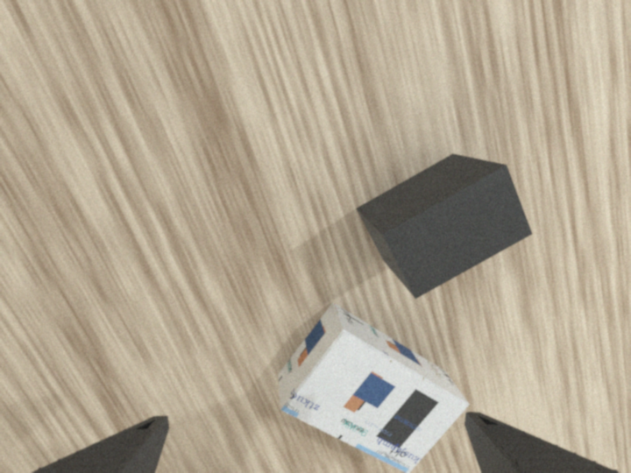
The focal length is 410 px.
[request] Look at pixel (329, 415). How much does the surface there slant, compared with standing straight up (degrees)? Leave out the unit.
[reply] 90
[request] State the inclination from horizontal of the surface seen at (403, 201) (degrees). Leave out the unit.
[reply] 90
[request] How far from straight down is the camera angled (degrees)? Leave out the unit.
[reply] 18
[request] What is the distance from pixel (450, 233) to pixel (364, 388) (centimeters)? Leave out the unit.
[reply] 7.4
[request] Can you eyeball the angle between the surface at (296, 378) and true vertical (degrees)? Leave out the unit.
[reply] 0
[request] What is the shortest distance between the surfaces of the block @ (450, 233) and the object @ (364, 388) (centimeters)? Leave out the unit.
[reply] 2.8
